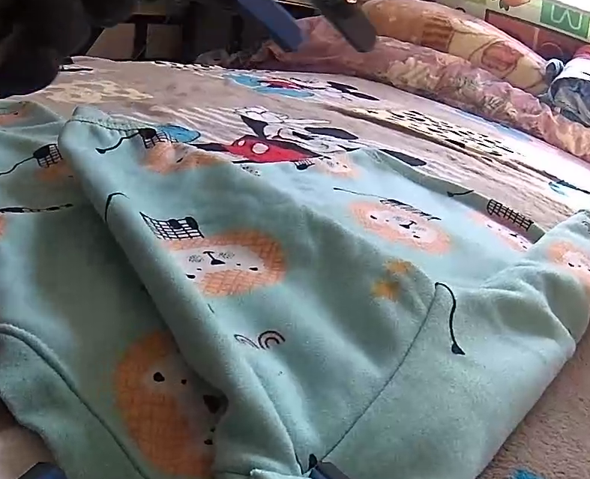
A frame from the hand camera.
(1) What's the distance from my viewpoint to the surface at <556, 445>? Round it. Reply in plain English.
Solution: By my estimate, the surface at <556, 445> is 19 centimetres from the camera.
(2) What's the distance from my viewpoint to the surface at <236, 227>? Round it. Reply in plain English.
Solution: By my estimate, the surface at <236, 227> is 26 centimetres from the camera.
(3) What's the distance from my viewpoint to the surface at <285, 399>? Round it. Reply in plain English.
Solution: By my estimate, the surface at <285, 399> is 17 centimetres from the camera.
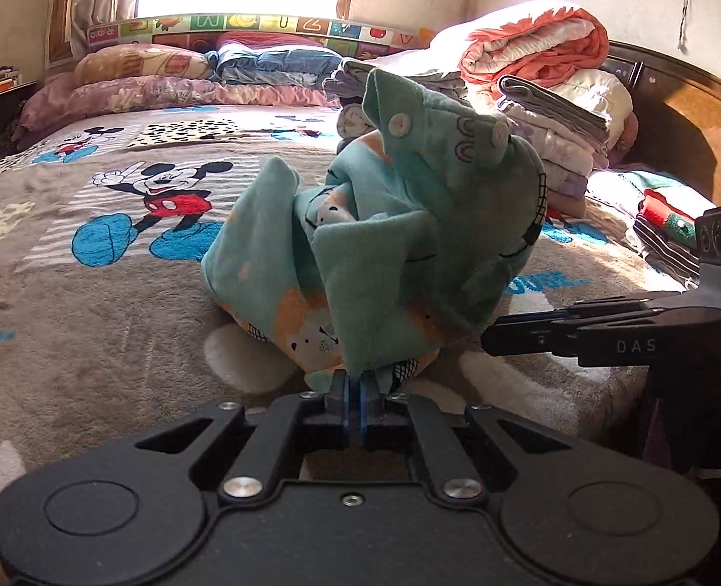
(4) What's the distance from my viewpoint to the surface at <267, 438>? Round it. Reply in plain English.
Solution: By my estimate, the surface at <267, 438> is 8 centimetres from the camera.
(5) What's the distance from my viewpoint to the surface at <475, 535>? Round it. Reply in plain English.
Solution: By my estimate, the surface at <475, 535> is 5 centimetres from the camera.
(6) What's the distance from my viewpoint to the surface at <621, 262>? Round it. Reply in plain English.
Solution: By my estimate, the surface at <621, 262> is 48 centimetres from the camera.
